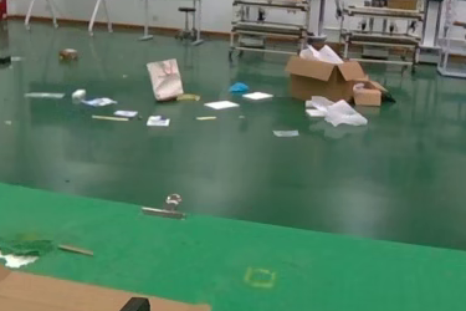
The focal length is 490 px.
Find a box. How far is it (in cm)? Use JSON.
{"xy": [312, 78], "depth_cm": 431.1}
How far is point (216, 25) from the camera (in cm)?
675.4
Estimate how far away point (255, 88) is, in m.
4.61
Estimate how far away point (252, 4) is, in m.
6.10
